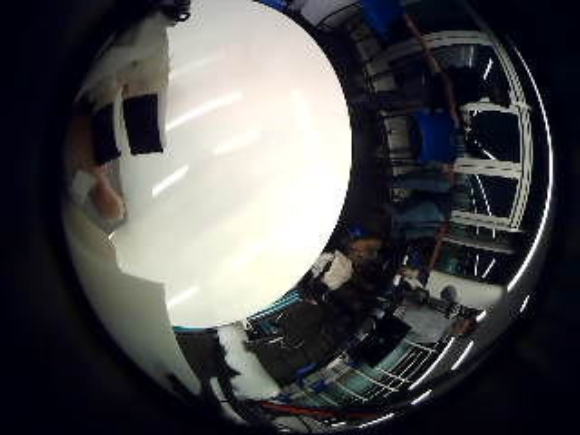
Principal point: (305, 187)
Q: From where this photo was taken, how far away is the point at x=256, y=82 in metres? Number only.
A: 0.26
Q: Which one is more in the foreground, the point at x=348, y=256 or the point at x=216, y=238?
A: point at x=216, y=238
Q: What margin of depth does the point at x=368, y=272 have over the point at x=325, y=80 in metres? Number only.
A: 1.00
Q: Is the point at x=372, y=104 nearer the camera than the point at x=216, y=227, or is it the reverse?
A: point at x=216, y=227
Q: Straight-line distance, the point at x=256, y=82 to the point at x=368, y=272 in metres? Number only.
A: 1.92
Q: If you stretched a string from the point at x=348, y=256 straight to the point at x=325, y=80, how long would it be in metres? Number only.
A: 1.28
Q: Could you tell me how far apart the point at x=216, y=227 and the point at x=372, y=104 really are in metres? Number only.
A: 1.56
